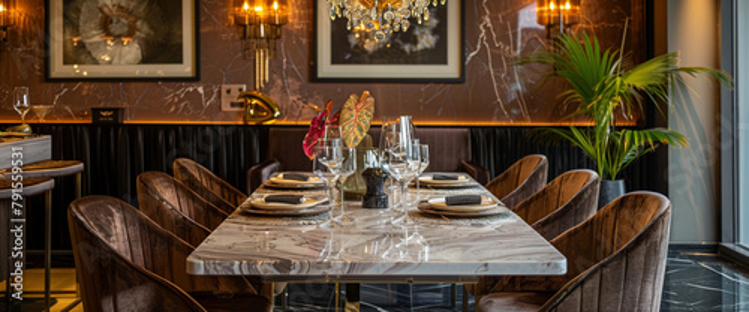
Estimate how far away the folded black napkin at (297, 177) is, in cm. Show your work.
Opposite edges: (282, 175), (309, 178)
True size ≈ 11.8 cm
Apparent size = √((309 - 282)² + (178 - 175)²) = 27 px
Focal length ≈ 710 px
Depth = focal length · true size / apparent size = 710 · 11.8 / 27 = 310.3 cm
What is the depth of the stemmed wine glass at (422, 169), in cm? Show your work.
Opposite edges: (424, 143), (419, 189)
True size ≈ 13.8 cm
Apparent size = √((424 - 419)² + (189 - 143)²) = 46 px
Depth = focal length · true size / apparent size = 710 · 13.8 / 46 = 213.0 cm
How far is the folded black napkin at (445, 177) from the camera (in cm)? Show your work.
Opposite edges: (431, 177), (458, 177)
True size ≈ 12.2 cm
Apparent size = 458 - 431 = 27 px
Depth = focal length · true size / apparent size = 710 · 12.2 / 27 = 320.8 cm
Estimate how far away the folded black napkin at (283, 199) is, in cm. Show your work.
Opposite edges: (264, 197), (302, 200)
True size ≈ 12.5 cm
Apparent size = √((302 - 264)² + (200 - 197)²) = 38 px
Depth = focal length · true size / apparent size = 710 · 12.5 / 38 = 233.6 cm
